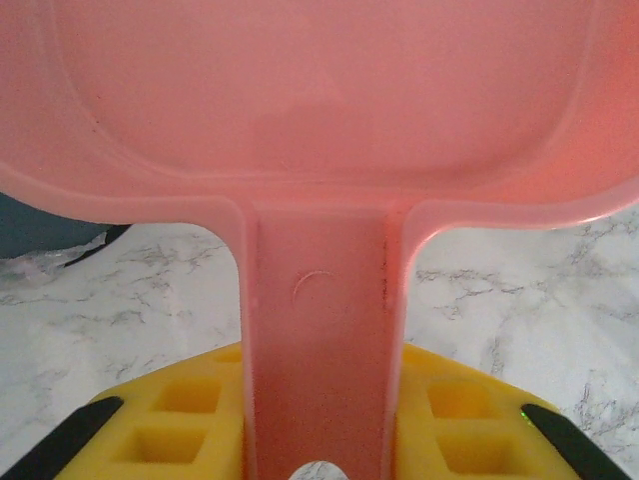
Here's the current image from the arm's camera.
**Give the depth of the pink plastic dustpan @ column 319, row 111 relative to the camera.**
approximately 9 cm

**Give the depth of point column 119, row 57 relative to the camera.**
approximately 9 cm

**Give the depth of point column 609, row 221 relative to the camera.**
approximately 49 cm

